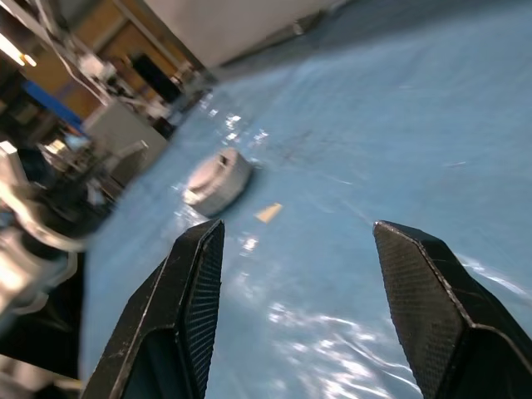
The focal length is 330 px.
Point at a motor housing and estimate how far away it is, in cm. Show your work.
Position in the image: (218, 181)
Edge pixels: (192, 207), (242, 156)
Size in pixels = √((242 - 192)² + (207 - 156)²) = 71 px
True size ≈ 8.7 cm
Distance = focal length · true size / size in pixels = 330 · 8.7 / 71 = 40.4 cm
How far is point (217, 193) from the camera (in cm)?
38.8
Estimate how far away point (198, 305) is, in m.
0.071
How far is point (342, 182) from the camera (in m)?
0.291
